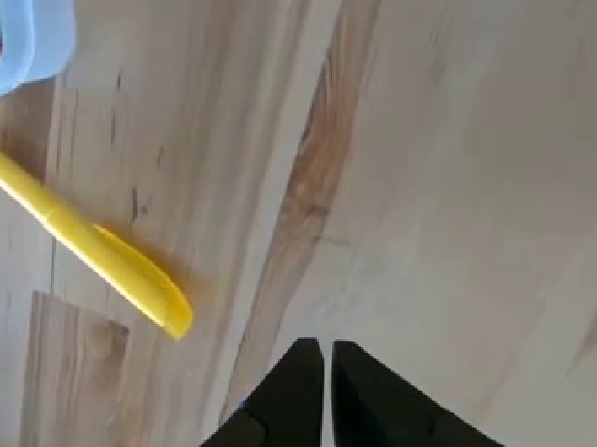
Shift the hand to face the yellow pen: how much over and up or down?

left 0.097 m and up 0.009 m

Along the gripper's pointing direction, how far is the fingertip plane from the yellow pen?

0.098 m

